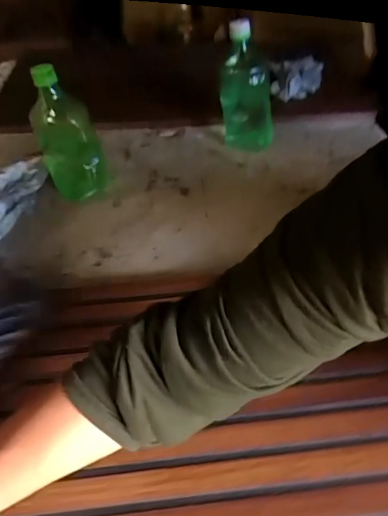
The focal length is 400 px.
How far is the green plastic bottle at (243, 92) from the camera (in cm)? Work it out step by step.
Opposite edges: (239, 18), (249, 151)
Actual size ≈ 23.5 cm
Apparent size = √((249 − 239)² + (151 − 18)²) = 133 px
Distance from the camera = focal length × actual size ÷ apparent size = 400 × 23.5 ÷ 133 = 70.7 cm
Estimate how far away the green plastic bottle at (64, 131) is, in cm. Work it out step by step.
Opposite edges: (35, 65), (91, 196)
Actual size ≈ 21.2 cm
Apparent size = √((91 − 35)² + (196 − 65)²) = 142 px
Distance from the camera = focal length × actual size ÷ apparent size = 400 × 21.2 ÷ 142 = 59.7 cm
